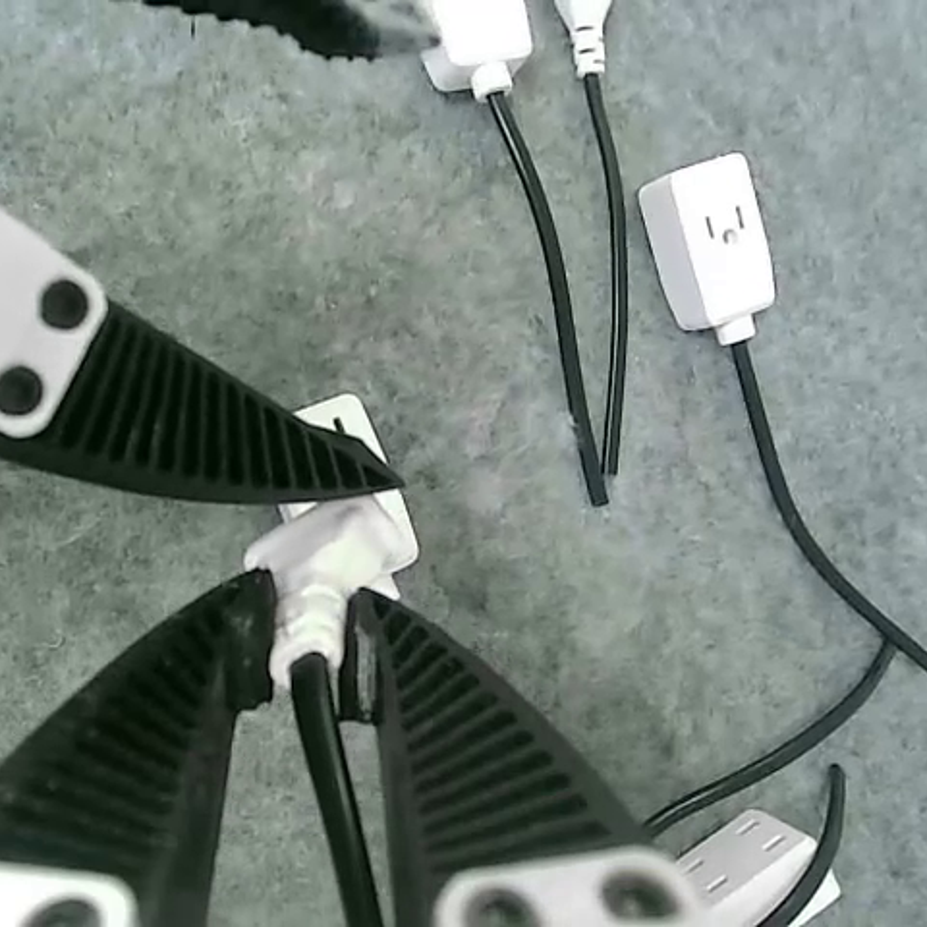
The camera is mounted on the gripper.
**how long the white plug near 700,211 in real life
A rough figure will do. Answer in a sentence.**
Lengthwise, the white plug near 700,211 comes in at around 6 centimeters.

